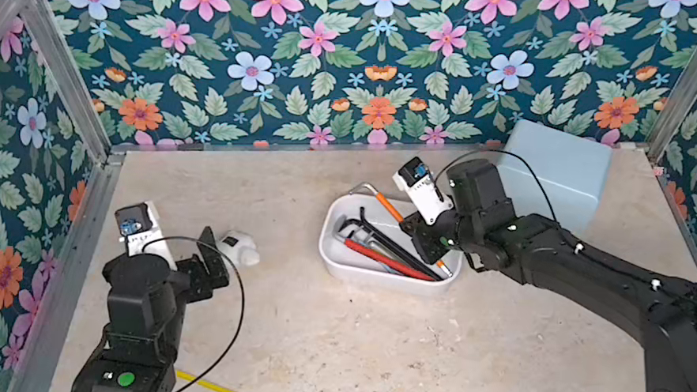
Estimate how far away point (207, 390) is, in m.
0.897
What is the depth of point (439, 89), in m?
1.154
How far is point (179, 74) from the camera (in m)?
1.120
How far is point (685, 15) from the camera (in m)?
1.030
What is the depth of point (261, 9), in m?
1.019
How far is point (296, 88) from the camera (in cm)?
115.6
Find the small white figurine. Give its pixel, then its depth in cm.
(239, 245), 102.8 cm
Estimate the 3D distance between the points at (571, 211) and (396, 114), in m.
0.419
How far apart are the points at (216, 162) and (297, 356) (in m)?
0.479
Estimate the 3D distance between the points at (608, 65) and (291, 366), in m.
0.811
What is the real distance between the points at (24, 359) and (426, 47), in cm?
89.9
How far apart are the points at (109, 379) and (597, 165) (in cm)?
82.2
